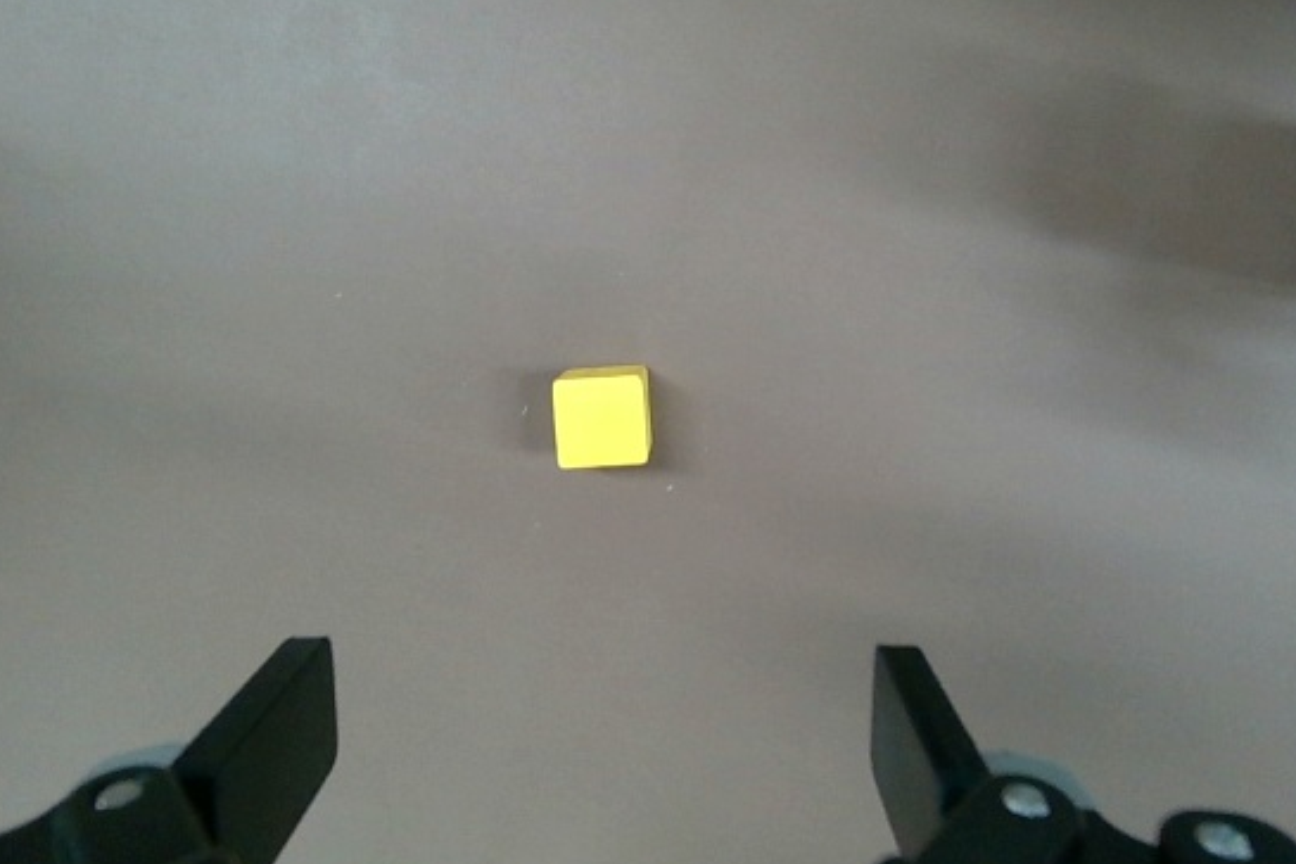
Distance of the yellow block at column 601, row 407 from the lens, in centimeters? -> About 50.7 centimeters from the camera.
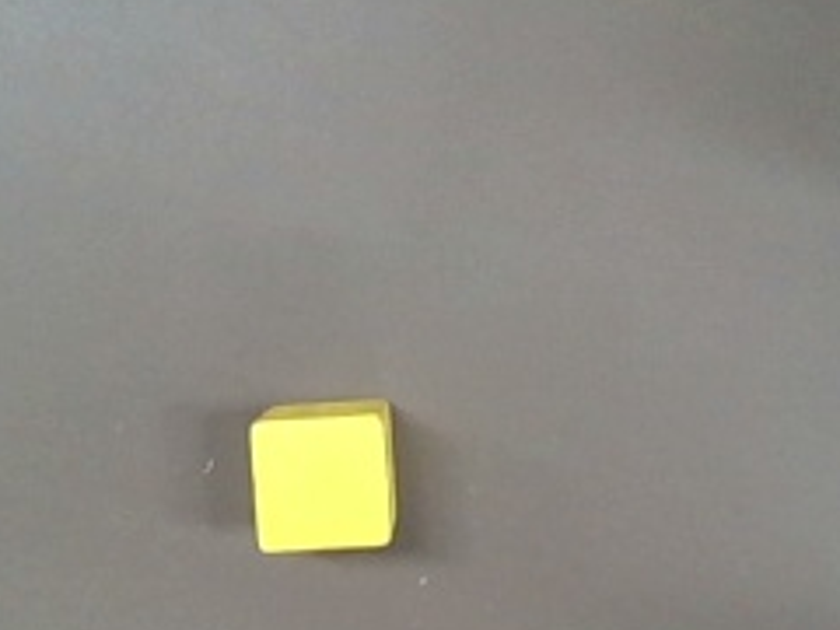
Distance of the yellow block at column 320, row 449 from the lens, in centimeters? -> About 50.6 centimeters from the camera.
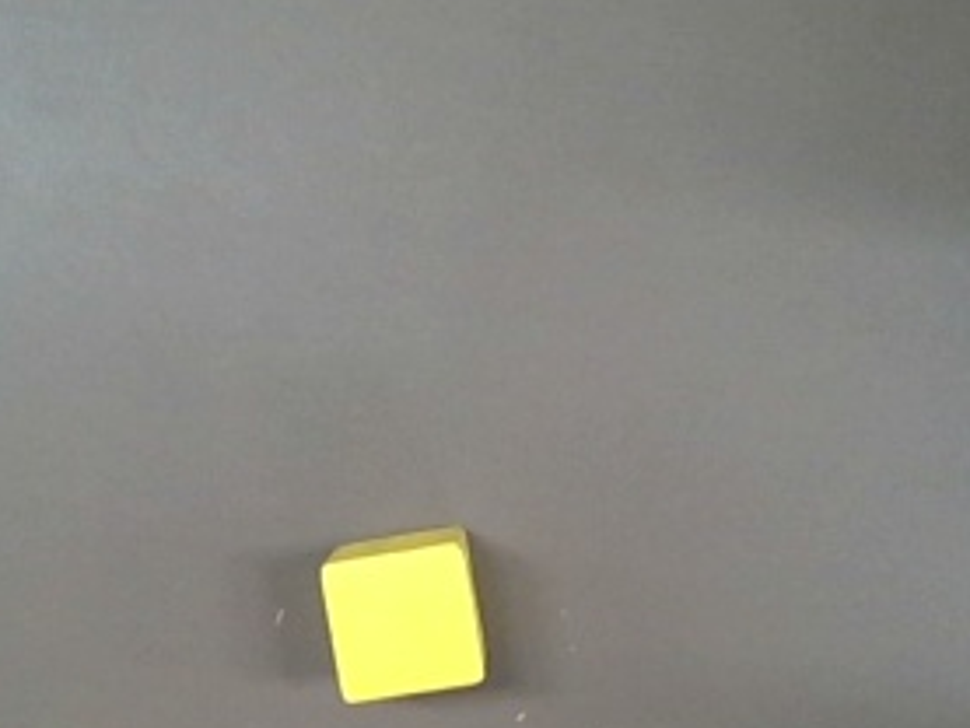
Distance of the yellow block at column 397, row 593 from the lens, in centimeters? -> About 46.5 centimeters from the camera.
